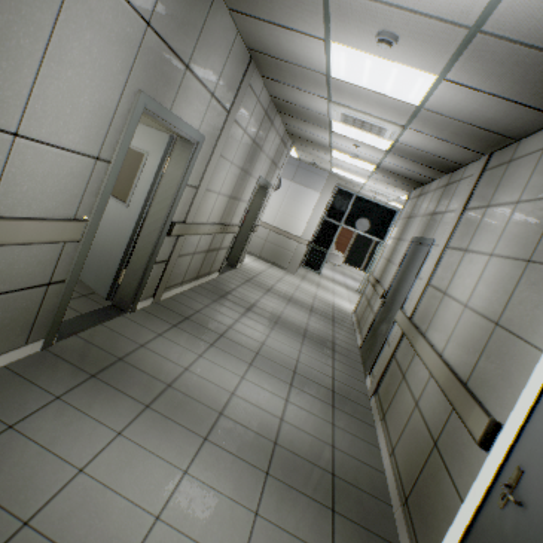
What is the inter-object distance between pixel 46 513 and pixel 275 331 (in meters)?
5.39

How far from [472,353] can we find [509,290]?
0.54m

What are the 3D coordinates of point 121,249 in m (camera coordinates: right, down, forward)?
(-1.74, -0.26, 5.25)

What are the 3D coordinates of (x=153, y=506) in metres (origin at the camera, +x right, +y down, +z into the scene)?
(-0.67, 1.30, 2.68)

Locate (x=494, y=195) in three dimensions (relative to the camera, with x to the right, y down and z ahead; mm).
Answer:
(2170, -780, 5056)

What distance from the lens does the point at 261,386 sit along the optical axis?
201 inches

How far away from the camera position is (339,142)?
29.1ft

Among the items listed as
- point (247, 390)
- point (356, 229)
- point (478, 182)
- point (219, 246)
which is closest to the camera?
point (247, 390)

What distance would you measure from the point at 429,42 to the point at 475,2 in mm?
724

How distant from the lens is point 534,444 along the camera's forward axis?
8.39 feet

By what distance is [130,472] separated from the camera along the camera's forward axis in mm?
2838

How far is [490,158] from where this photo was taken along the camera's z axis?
19.3 ft

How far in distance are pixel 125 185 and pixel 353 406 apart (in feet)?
13.4

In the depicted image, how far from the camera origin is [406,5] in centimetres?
310

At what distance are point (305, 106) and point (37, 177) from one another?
16.8ft

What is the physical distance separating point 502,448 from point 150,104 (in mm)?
3222

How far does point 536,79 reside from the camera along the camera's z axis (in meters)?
3.54

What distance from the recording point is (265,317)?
26.5ft

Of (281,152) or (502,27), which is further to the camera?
(281,152)

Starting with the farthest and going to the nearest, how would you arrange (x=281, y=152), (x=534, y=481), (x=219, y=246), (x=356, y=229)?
(x=356, y=229) → (x=281, y=152) → (x=219, y=246) → (x=534, y=481)

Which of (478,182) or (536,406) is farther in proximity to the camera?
(478,182)

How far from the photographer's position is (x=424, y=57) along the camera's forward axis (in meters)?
3.81

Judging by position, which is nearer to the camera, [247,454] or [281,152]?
[247,454]
